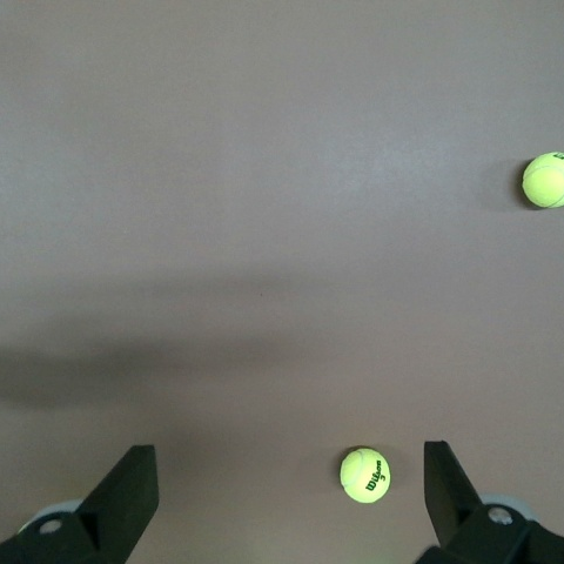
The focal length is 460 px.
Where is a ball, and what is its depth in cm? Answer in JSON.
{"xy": [551, 179], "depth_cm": 53.9}
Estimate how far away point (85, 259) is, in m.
0.597
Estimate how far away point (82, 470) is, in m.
0.650
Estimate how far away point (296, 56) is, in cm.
55.8
